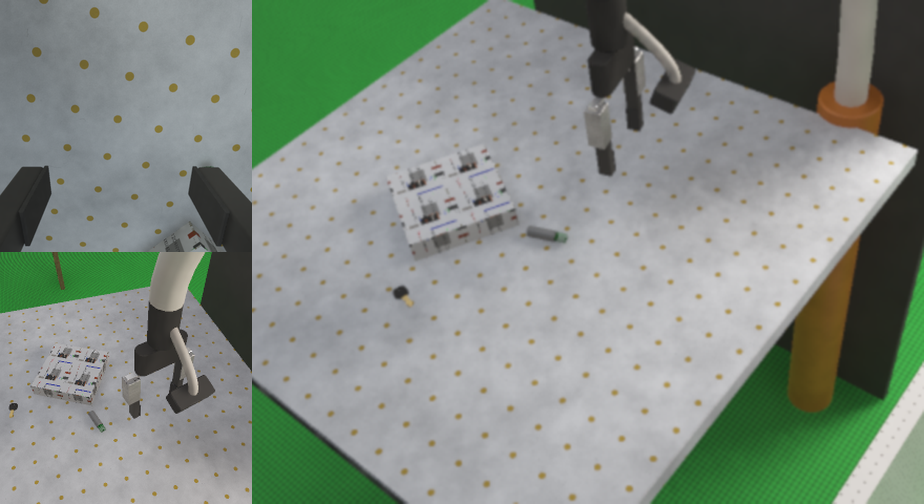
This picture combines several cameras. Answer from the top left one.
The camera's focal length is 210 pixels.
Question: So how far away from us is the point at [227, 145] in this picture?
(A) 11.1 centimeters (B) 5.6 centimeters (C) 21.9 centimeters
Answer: (C) 21.9 centimeters

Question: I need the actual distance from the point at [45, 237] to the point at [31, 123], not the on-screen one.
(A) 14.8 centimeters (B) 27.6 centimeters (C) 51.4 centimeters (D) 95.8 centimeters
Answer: (A) 14.8 centimeters

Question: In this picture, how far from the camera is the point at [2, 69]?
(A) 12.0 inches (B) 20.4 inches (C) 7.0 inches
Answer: (C) 7.0 inches

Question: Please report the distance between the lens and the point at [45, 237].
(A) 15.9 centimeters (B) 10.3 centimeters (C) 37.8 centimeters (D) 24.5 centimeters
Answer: (D) 24.5 centimeters

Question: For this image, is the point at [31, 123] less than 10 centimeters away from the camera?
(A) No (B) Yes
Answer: (A) No

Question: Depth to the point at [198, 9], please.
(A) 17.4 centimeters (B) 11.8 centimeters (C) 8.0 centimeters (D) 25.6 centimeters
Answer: (A) 17.4 centimeters

